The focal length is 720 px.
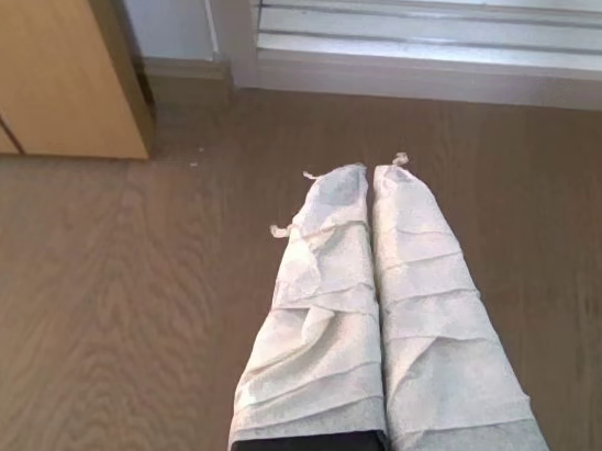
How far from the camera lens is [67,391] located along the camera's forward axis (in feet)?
2.481

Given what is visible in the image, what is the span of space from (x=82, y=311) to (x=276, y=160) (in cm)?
29.0

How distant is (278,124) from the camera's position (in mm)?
914

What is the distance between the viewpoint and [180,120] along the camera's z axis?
913 mm

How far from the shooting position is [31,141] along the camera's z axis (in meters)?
0.834

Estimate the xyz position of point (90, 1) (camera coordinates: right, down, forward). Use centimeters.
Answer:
(-18.2, -19.3, 61.5)

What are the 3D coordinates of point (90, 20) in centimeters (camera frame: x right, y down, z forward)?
(-18.7, -18.2, 63.2)

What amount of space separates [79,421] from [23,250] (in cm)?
21.6

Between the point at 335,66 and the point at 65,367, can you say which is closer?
the point at 65,367

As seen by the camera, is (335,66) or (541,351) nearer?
(541,351)

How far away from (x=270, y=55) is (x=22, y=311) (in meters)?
0.423

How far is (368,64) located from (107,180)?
353 millimetres

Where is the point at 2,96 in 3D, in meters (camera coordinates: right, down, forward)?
(-0.314, -0.136, 0.749)

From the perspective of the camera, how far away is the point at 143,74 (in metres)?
0.889

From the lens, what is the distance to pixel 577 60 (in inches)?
34.36

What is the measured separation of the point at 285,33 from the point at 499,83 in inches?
10.85

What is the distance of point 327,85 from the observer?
0.929m

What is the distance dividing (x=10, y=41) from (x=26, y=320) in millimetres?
308

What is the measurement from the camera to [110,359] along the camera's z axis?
30.40 inches

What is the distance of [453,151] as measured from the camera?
897 mm
